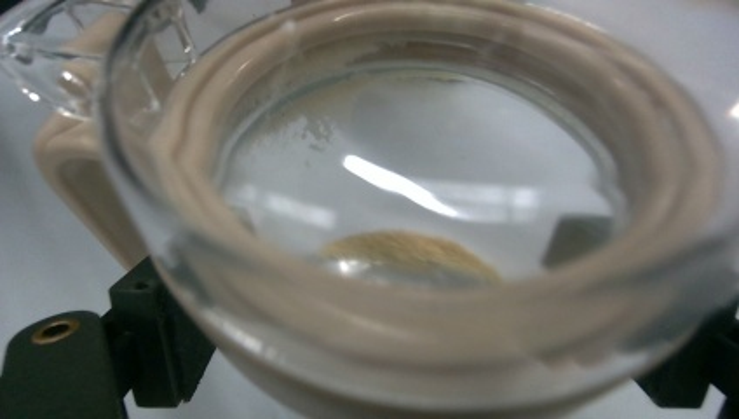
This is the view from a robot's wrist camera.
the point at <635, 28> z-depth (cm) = 24
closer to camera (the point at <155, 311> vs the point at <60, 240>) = point at <155, 311>
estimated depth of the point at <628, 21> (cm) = 25
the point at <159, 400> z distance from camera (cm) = 7
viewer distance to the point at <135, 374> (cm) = 7
